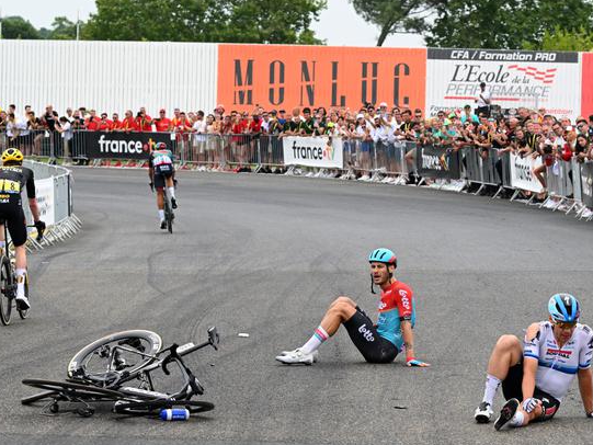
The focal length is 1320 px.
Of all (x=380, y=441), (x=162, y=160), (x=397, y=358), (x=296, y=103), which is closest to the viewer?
(x=380, y=441)

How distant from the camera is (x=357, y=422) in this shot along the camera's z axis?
9124mm

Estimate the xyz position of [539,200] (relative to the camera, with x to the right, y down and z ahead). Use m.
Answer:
(5.47, -0.51, 29.61)

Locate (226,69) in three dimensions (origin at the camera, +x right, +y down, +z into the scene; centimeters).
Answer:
(-292, -636, 5490)

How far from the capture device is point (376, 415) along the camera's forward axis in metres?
9.36

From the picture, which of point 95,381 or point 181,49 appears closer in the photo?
point 95,381

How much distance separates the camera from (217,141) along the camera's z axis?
42.4 meters

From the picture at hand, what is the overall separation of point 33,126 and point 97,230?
1995 cm

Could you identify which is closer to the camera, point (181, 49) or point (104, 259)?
point (104, 259)

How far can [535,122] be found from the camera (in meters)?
30.1

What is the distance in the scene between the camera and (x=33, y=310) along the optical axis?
14.8 meters

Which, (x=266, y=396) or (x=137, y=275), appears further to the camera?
(x=137, y=275)

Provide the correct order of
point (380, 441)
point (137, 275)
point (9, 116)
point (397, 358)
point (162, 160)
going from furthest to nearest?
1. point (9, 116)
2. point (162, 160)
3. point (137, 275)
4. point (397, 358)
5. point (380, 441)

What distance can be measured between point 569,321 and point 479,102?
3002cm

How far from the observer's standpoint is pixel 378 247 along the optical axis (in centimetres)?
2158

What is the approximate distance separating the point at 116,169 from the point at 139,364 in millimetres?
33980

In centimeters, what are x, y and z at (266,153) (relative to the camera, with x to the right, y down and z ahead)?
(-93, -215, 4143)

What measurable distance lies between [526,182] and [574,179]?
307 cm

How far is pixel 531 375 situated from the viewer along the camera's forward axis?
908 centimetres

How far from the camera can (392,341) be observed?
1150cm

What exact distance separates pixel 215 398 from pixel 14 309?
5.77 m

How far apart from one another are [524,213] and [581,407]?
17.9m

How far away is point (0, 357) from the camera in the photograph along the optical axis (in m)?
11.7
